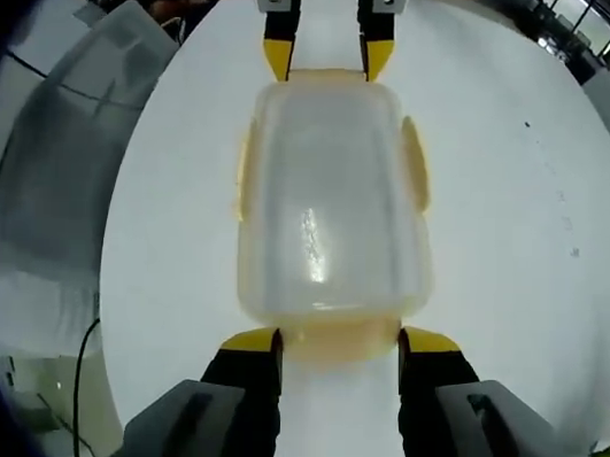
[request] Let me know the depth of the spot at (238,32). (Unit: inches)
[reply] 12.3 inches
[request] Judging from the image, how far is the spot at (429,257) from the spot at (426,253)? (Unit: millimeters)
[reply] 5 millimeters
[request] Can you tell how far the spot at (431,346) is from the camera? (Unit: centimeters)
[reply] 8.1 centimeters
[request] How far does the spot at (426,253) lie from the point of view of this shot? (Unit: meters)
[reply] 0.192 meters
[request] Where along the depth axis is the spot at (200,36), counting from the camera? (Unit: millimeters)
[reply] 326 millimeters
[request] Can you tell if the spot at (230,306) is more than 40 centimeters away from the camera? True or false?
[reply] False
